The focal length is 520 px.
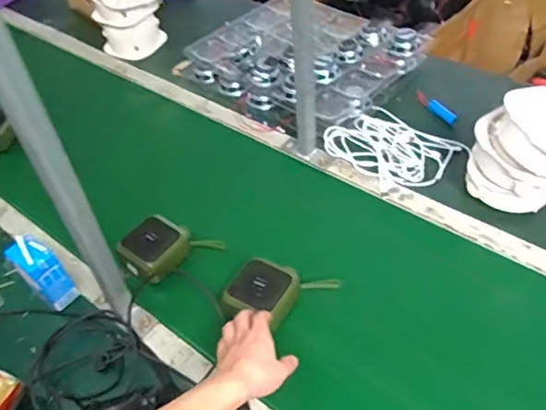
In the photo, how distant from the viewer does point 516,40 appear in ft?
5.586

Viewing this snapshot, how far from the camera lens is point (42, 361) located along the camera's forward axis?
717mm

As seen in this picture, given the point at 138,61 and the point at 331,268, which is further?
the point at 138,61

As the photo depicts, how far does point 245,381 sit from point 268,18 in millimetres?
985

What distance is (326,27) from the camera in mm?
1211

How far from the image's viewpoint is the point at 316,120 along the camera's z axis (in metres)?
0.979

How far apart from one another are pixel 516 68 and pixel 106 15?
1321mm

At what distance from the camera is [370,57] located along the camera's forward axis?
1.107 m

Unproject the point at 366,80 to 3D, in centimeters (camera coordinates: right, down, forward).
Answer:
(19.3, -25.6, 106.5)

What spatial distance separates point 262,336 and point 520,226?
0.484 metres

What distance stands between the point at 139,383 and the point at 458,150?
0.662 meters

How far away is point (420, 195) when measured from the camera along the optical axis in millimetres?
875

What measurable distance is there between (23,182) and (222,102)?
46.5cm

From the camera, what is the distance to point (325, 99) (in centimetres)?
102.5

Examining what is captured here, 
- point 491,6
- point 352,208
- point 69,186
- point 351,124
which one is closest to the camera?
point 69,186

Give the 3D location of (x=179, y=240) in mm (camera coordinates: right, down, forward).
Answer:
(-147, 56, 807)

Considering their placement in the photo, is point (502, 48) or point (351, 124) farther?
point (502, 48)

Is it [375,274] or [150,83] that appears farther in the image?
[150,83]

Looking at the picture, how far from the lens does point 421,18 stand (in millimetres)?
1532

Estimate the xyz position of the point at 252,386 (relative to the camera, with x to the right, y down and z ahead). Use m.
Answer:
(-0.020, 0.179, 0.507)

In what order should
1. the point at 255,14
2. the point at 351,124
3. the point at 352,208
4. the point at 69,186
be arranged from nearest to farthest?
the point at 69,186 < the point at 351,124 < the point at 352,208 < the point at 255,14

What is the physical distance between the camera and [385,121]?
39.61 inches

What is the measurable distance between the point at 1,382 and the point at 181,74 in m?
0.776
